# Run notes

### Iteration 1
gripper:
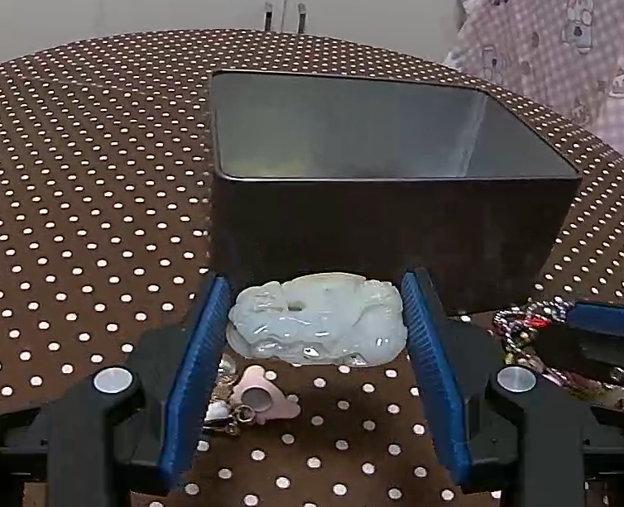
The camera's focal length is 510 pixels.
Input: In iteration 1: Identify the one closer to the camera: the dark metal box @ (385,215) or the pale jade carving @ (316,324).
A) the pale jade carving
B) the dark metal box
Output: A
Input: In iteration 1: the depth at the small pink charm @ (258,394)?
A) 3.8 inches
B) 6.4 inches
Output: B

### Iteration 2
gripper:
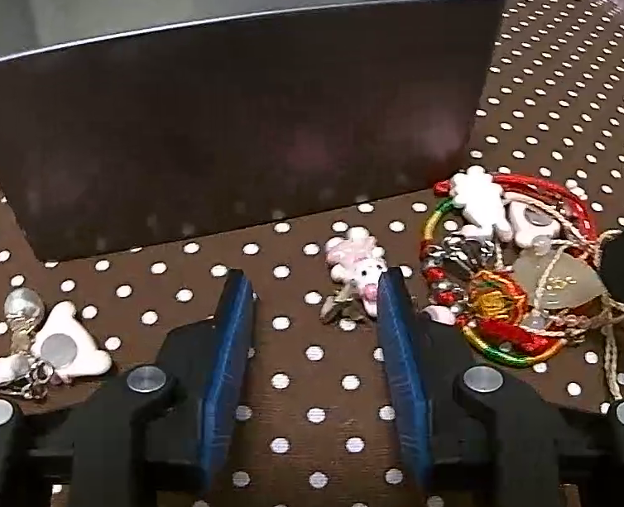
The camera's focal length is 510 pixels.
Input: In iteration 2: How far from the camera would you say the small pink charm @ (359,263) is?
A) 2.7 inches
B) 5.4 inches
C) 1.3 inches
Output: B
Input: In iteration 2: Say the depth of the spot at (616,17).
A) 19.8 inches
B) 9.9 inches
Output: B
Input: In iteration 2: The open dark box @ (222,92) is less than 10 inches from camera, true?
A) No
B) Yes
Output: B
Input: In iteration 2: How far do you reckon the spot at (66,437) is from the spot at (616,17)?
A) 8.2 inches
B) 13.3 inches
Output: B
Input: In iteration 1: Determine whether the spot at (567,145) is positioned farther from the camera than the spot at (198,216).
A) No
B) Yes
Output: B
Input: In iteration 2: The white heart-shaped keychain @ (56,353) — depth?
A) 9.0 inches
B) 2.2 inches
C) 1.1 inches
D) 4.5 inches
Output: D
